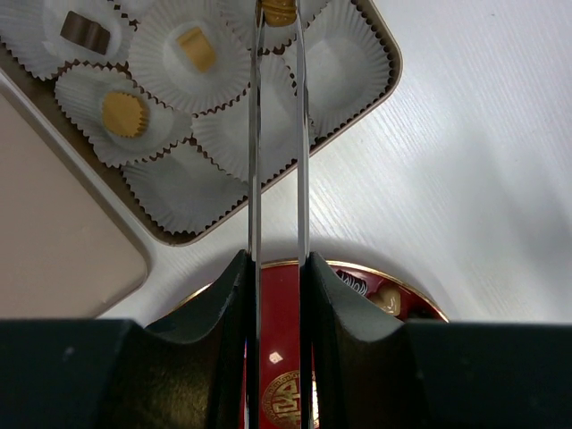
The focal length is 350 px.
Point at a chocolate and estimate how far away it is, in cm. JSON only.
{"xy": [80, 30], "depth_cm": 20.7}
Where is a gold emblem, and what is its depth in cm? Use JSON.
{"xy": [281, 399], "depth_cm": 31.9}
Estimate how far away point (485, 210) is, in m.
0.28
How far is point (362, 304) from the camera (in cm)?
9.0
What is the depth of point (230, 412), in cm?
7.2
